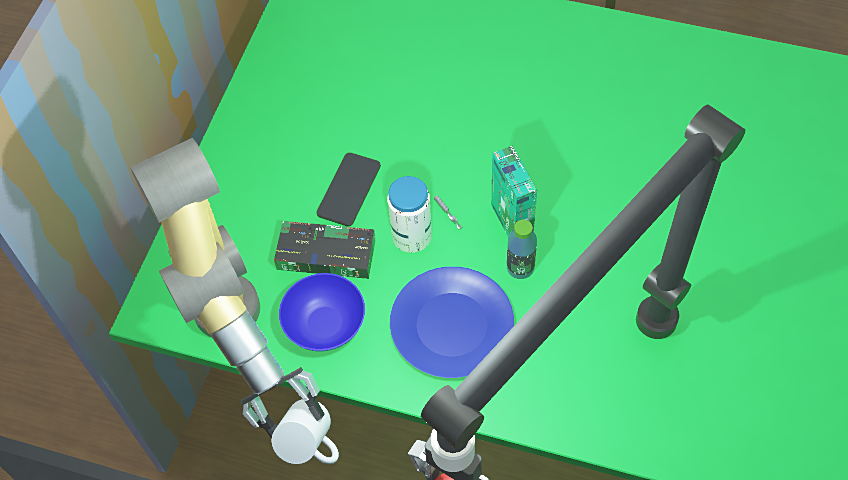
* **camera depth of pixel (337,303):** 2.0 metres.
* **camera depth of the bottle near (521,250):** 1.9 metres.
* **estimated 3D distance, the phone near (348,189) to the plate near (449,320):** 0.3 metres.
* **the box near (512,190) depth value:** 1.9 metres.
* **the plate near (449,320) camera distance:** 2.0 metres.
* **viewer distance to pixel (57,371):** 2.8 metres.
